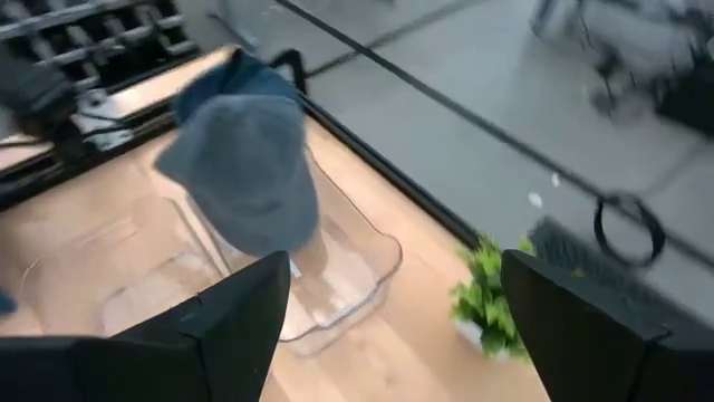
With the gripper as reference, the grey hat sits to the left.
